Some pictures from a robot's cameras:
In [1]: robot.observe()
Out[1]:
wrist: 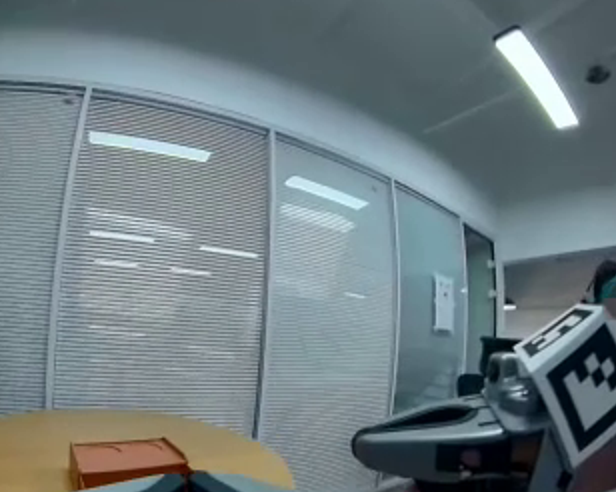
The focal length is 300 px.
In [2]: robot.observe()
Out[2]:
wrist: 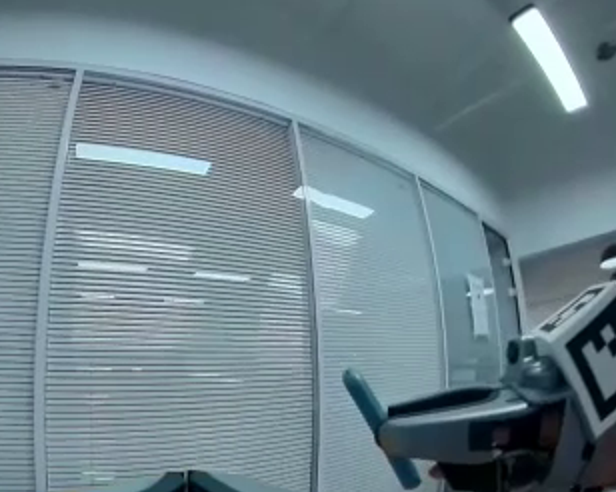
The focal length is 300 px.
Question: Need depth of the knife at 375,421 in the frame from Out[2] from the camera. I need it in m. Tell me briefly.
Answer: 0.21 m, roughly.

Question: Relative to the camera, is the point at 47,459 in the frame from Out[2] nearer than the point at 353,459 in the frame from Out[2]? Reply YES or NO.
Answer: YES

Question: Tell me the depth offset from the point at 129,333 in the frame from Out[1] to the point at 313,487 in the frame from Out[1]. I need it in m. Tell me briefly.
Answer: I'd say 0.41 m.

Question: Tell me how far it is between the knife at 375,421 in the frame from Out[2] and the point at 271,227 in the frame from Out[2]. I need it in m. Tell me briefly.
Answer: approx 1.21 m

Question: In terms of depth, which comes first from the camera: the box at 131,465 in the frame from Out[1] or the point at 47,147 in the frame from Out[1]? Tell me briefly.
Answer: The box at 131,465 in the frame from Out[1] is closest.

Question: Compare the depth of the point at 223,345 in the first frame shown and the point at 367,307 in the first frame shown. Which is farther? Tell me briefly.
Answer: the point at 367,307 in the first frame shown

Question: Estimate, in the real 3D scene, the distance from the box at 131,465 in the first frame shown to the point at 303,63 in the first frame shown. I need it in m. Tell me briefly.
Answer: About 2.71 m apart.

